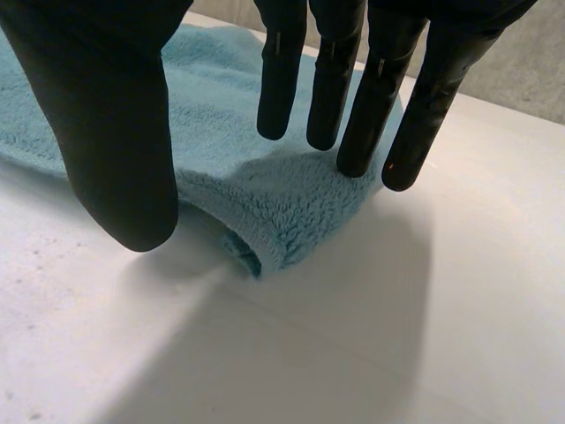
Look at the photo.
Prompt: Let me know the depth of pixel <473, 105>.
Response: 475 mm

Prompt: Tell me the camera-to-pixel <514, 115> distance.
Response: 482 mm

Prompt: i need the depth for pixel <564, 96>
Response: 488 mm

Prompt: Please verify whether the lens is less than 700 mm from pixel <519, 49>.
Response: yes

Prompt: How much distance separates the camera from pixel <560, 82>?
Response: 483 mm

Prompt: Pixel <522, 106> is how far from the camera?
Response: 512 mm

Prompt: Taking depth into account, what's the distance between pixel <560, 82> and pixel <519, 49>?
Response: 73 mm

